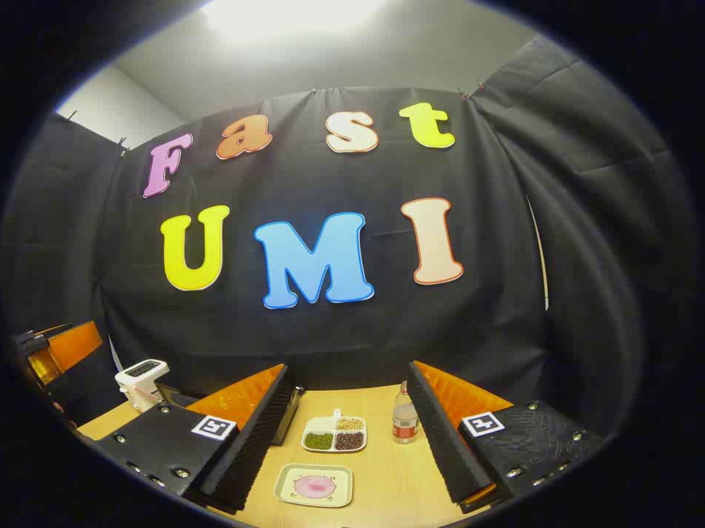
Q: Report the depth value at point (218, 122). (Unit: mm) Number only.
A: 689
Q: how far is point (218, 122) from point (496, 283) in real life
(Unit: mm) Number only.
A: 1287
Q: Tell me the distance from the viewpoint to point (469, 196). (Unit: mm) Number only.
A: 703
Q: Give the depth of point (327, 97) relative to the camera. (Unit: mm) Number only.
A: 711
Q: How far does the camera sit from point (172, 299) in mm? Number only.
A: 655
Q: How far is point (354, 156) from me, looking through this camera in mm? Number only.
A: 705
